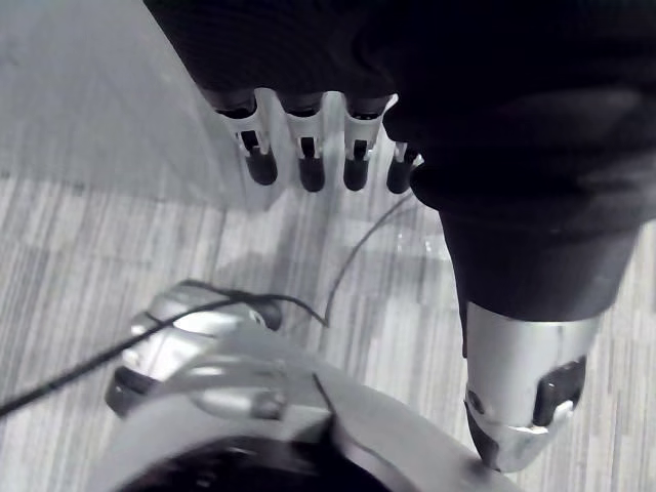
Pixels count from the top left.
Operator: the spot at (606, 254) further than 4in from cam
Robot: no
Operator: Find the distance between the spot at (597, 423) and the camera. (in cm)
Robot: 86.9
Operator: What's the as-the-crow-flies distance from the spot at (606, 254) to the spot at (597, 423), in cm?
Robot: 116.3
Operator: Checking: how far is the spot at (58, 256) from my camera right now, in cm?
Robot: 58.4
